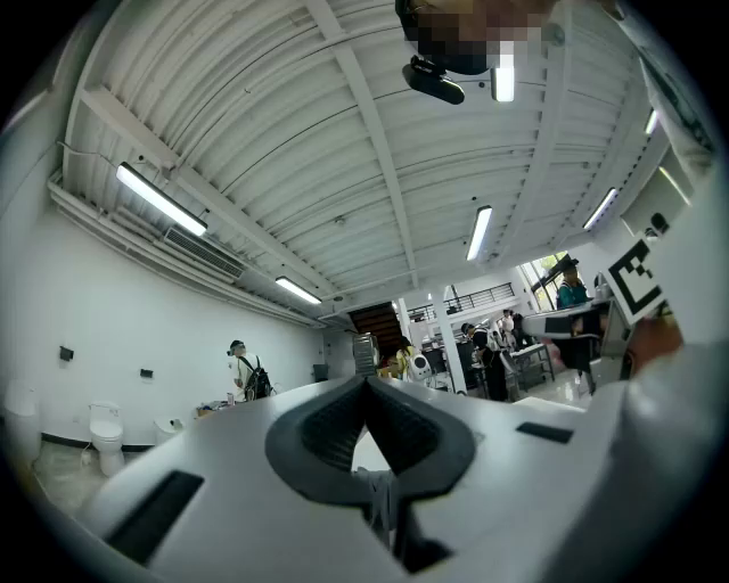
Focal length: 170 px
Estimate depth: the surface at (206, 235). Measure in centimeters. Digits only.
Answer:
179.5
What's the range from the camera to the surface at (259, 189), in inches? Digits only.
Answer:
60.3
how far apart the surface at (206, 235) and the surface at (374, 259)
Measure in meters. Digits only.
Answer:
2.649
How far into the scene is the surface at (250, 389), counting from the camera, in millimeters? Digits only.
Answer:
1681
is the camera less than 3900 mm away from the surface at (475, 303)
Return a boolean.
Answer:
False
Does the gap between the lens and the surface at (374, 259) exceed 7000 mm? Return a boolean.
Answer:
False
